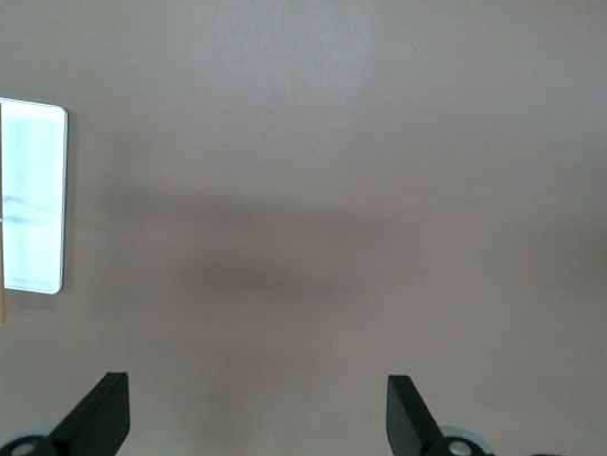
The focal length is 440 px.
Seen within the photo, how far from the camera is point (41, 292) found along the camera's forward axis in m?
0.563

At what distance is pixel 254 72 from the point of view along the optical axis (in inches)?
19.99

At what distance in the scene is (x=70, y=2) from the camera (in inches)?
18.70

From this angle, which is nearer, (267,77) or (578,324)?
(267,77)

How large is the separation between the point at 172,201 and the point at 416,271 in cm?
33.1

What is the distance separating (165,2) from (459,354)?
59.2 centimetres

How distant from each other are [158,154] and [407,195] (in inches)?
12.39

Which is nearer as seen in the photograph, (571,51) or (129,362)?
(571,51)

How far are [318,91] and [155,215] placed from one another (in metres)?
0.253

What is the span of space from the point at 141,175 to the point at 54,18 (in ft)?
0.654

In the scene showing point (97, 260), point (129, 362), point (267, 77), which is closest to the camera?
point (267, 77)

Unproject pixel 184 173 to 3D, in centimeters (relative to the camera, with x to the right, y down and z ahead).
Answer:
(-14.7, -6.8, 53.4)

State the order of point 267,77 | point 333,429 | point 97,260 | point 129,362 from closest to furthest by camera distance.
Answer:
point 267,77, point 97,260, point 129,362, point 333,429

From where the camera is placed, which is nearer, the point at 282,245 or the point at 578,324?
the point at 282,245

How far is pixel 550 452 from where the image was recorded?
2.230ft

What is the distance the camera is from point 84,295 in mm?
568

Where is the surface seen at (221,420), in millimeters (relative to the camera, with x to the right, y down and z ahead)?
(-119, 278, 632)

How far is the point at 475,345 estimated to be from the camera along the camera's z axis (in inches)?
24.52

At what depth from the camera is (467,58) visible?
1.701 feet

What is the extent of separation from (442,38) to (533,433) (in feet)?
1.909

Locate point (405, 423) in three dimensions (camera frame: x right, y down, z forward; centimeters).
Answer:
(2.9, 5.6, 12.6)

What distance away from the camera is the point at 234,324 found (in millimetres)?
592

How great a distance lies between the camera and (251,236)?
0.560 meters
